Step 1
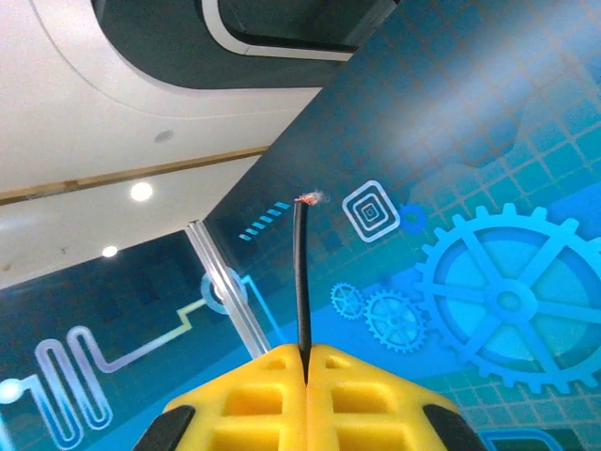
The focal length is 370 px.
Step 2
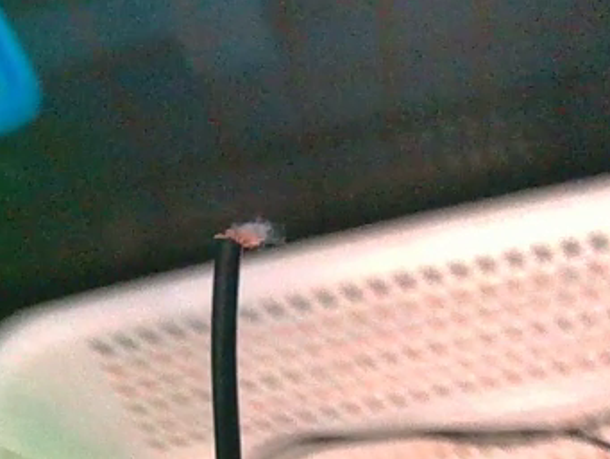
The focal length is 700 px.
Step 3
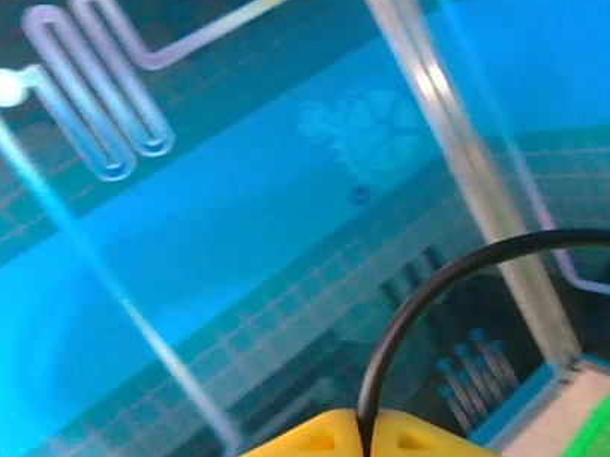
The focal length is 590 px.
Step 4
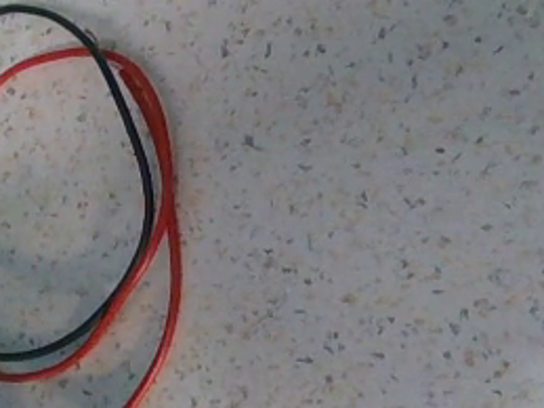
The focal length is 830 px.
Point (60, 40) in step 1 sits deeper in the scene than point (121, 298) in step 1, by 2 feet.
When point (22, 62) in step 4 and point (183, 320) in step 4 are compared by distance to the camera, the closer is point (183, 320) in step 4.
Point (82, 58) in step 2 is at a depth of 1 foot.
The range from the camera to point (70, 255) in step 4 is 1 foot.
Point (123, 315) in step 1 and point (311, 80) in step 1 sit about 9 feet from each other.
